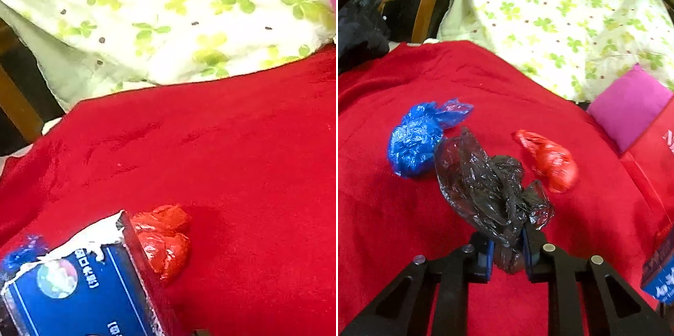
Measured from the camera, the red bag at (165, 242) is 304mm away.
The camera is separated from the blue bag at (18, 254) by 391mm.
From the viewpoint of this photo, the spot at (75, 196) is 623mm away.
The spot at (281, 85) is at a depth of 568mm.
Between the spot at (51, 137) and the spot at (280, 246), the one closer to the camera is the spot at (280, 246).
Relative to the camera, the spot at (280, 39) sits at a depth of 765mm.
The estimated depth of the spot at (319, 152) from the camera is 357mm.
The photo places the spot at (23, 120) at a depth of 1075mm.
